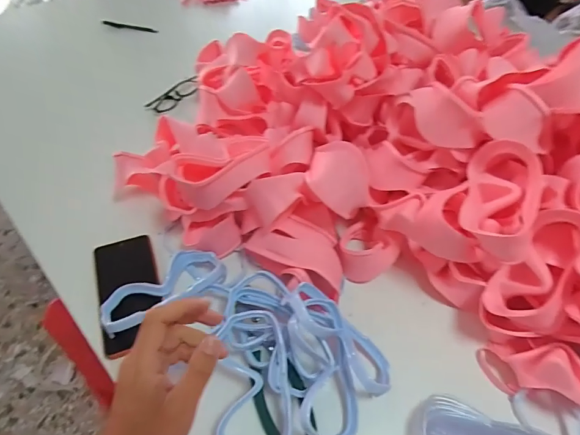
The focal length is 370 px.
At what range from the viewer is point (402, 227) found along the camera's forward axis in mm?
484

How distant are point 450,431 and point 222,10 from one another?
1143mm

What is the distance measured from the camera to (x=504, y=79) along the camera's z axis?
0.47 m

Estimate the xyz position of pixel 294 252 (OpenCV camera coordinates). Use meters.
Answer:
(0.006, 0.045, 0.485)

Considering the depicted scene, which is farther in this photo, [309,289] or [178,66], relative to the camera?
[178,66]

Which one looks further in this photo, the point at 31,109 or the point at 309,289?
the point at 31,109

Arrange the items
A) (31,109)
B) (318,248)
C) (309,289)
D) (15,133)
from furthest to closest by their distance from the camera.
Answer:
(31,109), (15,133), (318,248), (309,289)

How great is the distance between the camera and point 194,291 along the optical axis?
443 millimetres

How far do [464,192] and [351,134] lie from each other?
228mm

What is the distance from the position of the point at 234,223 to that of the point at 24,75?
2.557ft

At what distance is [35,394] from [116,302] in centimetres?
98.2

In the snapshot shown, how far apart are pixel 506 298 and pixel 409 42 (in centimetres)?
38.0

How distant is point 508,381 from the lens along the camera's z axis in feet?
1.43

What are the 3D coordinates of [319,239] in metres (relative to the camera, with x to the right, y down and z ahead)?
(0.040, 0.029, 0.490)

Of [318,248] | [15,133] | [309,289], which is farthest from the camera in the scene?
[15,133]

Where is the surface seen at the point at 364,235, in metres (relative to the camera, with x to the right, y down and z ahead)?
(0.112, 0.027, 0.555)

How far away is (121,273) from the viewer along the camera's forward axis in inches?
20.94

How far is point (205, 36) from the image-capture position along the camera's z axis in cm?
106.9

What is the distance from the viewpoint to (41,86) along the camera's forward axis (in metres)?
0.95

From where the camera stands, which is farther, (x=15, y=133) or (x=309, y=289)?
(x=15, y=133)

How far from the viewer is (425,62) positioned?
0.55 meters

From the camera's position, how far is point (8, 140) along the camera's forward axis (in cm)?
78.3

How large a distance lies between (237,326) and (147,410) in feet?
0.57
